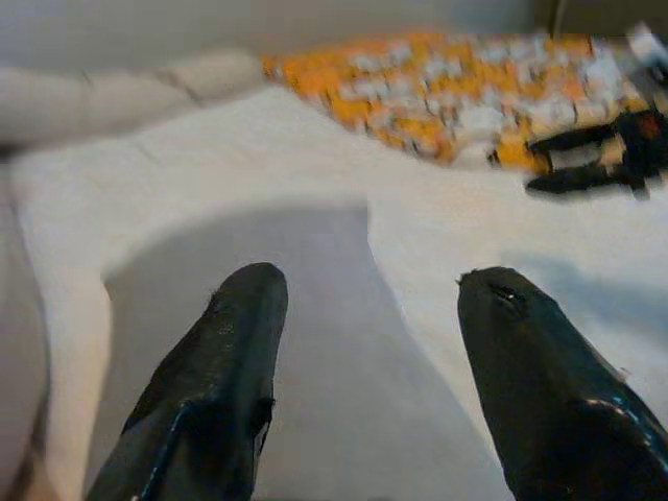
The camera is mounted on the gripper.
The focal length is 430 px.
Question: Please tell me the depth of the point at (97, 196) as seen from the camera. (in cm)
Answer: Approximately 72.6 centimeters

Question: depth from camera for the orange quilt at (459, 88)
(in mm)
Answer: Approximately 1032 millimeters

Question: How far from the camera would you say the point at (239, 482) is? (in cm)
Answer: Approximately 6.7 centimeters

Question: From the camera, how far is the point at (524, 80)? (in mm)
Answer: Approximately 1050 millimeters

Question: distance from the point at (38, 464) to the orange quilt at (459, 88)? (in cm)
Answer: Approximately 104.7 centimeters

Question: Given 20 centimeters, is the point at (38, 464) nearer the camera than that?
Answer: No

